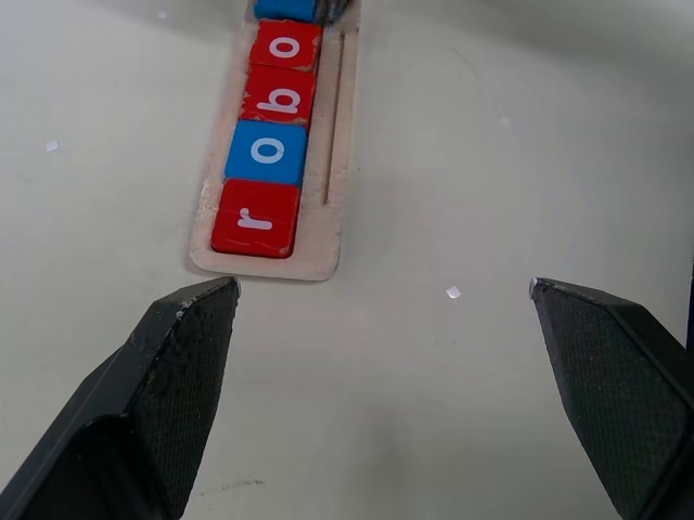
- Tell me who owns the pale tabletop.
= Can't tell from the photo.
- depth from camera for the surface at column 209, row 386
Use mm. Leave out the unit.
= 80
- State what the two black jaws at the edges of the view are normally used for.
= They are used to grip and pick up objects.
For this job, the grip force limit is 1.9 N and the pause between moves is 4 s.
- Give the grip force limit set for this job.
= 1.9 N
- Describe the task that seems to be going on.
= Lettered blocks seem to be getting lined up in a tray to spell a word.
